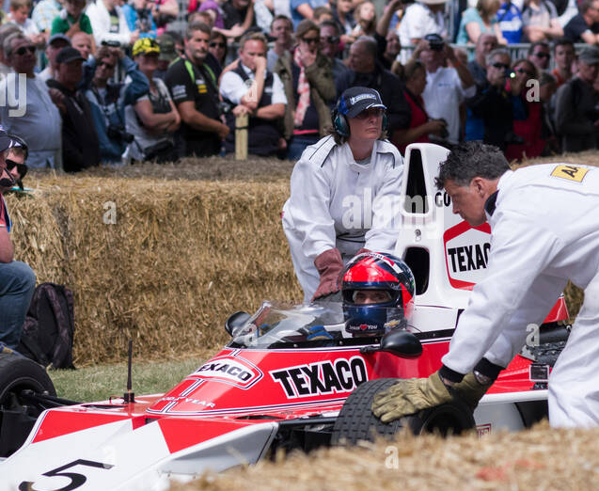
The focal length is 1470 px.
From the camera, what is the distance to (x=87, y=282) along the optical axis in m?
10.8

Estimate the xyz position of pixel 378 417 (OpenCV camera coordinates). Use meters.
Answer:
(0.30, 0.66, 5.62)

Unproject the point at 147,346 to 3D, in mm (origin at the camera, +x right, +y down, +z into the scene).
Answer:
(-1154, 768, 11215)

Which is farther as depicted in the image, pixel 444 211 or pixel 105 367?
pixel 105 367

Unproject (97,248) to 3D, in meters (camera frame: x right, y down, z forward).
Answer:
(-1.47, 0.02, 10.81)

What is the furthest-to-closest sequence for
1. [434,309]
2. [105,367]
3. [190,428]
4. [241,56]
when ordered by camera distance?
[241,56] → [105,367] → [434,309] → [190,428]

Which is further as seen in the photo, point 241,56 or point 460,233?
point 241,56

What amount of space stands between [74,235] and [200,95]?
362 cm

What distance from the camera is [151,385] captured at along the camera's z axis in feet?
32.3

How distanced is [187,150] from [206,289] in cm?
289

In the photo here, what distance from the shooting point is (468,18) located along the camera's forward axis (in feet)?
60.1

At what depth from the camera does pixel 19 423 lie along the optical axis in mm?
6491

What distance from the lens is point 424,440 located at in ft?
13.3

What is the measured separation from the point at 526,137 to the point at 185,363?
5.59 meters

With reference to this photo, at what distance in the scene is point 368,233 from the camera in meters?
8.09

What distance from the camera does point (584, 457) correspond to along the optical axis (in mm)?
3826

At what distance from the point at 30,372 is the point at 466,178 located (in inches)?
84.5

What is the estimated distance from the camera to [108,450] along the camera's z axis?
5803mm

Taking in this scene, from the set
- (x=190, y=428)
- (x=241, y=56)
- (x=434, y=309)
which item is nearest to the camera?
(x=190, y=428)

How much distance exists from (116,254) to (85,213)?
43 centimetres

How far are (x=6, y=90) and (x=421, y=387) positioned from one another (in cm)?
668

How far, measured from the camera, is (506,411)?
22.5 feet

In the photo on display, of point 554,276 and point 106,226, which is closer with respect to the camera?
point 554,276
